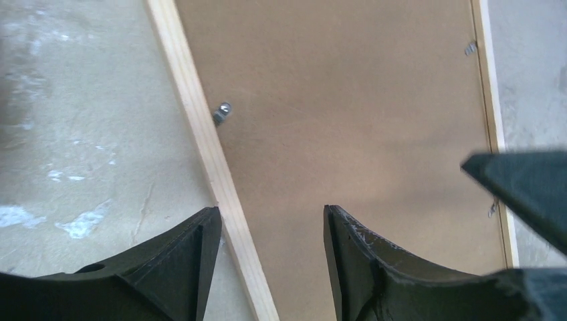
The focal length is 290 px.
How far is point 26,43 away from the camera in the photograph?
15.7 cm

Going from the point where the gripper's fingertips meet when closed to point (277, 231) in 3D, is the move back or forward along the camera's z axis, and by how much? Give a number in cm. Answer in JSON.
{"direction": "forward", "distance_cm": 7.8}

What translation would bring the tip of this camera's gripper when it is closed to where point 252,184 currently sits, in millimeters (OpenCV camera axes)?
(-19, -9, 68)

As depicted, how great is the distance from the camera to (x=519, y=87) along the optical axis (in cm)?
38.2

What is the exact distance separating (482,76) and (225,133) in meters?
0.31

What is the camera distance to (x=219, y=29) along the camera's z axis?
20.2 centimetres

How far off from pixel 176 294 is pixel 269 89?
16.6 cm

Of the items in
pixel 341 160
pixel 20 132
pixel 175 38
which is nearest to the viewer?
pixel 20 132

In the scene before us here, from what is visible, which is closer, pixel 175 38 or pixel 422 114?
pixel 175 38

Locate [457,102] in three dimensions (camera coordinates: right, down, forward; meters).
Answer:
(0.187, -0.067, 0.314)

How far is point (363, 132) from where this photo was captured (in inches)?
10.23

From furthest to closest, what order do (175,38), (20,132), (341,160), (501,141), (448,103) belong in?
(501,141), (448,103), (341,160), (175,38), (20,132)

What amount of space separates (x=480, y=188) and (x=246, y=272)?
29.8 cm

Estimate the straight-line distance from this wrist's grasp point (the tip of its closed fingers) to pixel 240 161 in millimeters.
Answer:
75

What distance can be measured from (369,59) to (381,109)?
0.151ft

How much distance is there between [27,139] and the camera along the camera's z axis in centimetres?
15.9

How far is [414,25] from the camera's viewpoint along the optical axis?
0.28 meters

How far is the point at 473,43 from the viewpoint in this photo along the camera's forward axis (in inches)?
12.67

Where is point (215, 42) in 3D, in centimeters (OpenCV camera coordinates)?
(-5.1, -8.5, 20.1)

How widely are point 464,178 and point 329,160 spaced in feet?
0.62

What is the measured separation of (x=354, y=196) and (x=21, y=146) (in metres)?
0.23

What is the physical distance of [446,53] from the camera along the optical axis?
0.989 ft

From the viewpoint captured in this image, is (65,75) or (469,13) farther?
(469,13)

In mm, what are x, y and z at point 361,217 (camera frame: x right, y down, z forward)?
(67, 49, 264)

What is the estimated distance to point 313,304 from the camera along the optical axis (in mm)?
245

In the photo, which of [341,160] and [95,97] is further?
[341,160]

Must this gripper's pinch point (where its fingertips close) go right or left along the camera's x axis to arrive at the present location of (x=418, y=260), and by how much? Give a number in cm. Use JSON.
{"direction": "right", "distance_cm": 4.4}
